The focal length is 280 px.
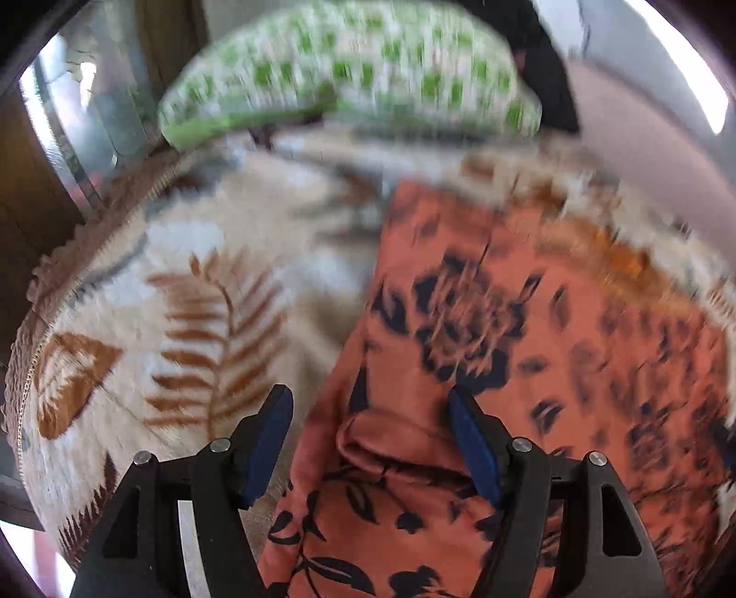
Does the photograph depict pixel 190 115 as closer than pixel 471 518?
No

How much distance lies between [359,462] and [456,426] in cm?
4.6

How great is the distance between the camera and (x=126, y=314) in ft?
0.576

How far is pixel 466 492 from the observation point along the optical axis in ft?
0.344

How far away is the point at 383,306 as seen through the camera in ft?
0.444

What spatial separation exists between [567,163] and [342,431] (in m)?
0.447

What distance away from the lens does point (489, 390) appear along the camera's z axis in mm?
127

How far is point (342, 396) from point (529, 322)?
0.114m

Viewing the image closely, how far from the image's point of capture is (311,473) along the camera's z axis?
0.111 m

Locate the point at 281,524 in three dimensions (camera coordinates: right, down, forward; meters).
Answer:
(-0.039, 0.094, 0.098)

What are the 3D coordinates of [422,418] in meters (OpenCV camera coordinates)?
(0.023, 0.042, 0.111)

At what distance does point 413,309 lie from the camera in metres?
0.135

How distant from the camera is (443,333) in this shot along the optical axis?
0.133 meters

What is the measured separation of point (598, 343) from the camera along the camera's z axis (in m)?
0.141

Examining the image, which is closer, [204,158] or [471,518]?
[471,518]

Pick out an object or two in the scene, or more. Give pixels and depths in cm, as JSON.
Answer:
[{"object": "green checked pillow", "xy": [359, 74], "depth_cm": 21.8}, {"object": "orange garment", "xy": [483, 299], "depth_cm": 14.9}, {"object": "cream leaf-patterned blanket", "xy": [207, 285], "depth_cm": 19.0}]

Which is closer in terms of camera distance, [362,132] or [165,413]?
[165,413]

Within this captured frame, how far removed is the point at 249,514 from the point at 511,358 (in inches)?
6.17
